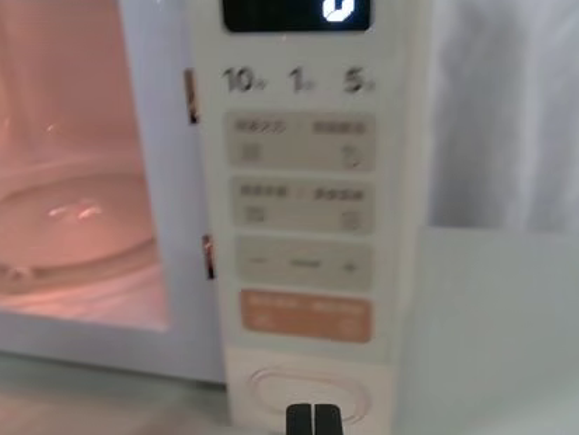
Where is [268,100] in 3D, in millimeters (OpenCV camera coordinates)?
(-8, -42, 201)

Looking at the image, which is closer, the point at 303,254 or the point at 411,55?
the point at 411,55

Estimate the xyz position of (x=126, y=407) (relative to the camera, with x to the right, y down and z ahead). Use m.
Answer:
(-0.093, 0.108, 0.311)

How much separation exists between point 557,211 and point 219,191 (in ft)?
1.488

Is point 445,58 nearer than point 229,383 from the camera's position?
No

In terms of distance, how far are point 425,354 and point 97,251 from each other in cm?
22.6

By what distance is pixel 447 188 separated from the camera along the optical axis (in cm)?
57.6

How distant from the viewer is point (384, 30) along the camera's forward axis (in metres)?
0.182

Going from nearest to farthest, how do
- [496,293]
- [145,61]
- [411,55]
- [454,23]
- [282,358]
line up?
1. [411,55]
2. [145,61]
3. [282,358]
4. [496,293]
5. [454,23]

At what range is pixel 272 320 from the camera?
0.800ft

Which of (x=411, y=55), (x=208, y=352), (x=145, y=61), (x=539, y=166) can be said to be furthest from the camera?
(x=539, y=166)

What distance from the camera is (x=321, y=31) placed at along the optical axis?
0.612 ft

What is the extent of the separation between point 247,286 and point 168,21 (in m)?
0.111

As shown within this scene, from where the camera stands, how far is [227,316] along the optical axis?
24.9 centimetres

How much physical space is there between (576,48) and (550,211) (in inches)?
6.28

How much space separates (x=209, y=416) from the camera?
0.304 m

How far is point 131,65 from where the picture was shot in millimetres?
209

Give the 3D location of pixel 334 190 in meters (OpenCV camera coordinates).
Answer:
(0.017, -0.010, 0.211)

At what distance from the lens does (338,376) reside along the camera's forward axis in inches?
9.84

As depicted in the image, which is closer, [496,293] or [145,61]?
[145,61]

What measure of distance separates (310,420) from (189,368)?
159mm

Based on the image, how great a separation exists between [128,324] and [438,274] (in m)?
0.242

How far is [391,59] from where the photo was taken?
18.6 cm
